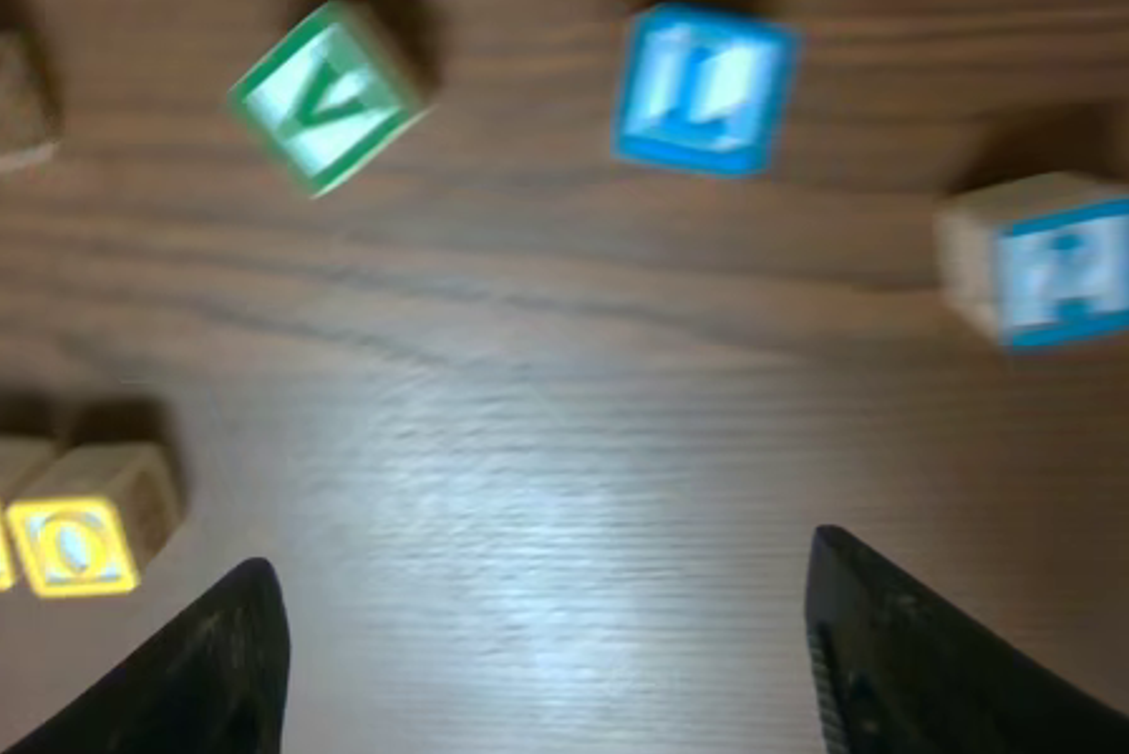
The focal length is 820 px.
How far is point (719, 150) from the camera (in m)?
0.173
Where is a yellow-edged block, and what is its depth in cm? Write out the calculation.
Location: (94, 515)
Opposite edges: (74, 453), (120, 592)
Size in the image = sqrt((120 - 74)^2 + (592 - 453)^2) = 146 px
Real size: about 4.2 cm
Distance = focal length * real size / size in the image = 820 * 4.2 / 146 = 23.6 cm
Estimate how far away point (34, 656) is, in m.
0.272
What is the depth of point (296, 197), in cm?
21.3
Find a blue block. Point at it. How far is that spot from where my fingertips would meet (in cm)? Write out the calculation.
Where the fingertips would meet: at (519, 612), depth: about 9.5 cm
Blue block: at (711, 64), depth: about 16.7 cm
Forward = object depth - fingertip depth = 16.7 - 9.5 = 7.2 cm
Right of the fingertips: about 3.9 cm
Down from the fingertips: about -8.5 cm
Total distance = sqrt(forward^2 + right^2 + down^2) = sqrt(7.2^2 + 3.9^2 + (-8.5)^2) = 11.8 cm
